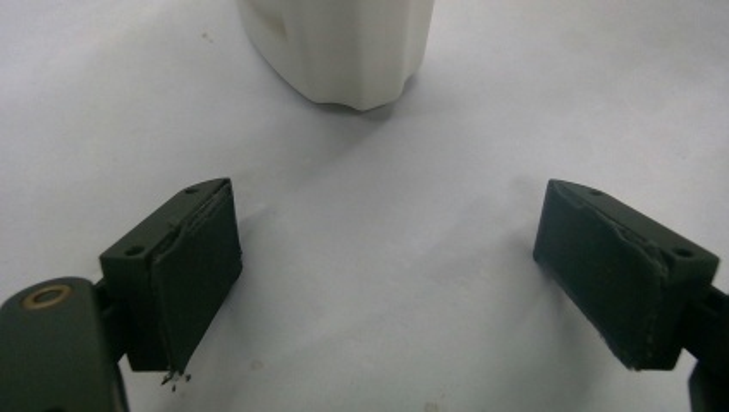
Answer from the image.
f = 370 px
- Estimate the camera's range to the point at (24, 151).
- 11 cm
- checking depth order, the point at (544, 69) or the point at (533, 390) nearer the camera?
- The point at (533, 390)
- Find the distance between the point at (275, 333) and the camera.
- 9 cm
- Could you figure out which of the point at (222, 242) and the point at (650, 289) is farther away?
- The point at (222, 242)
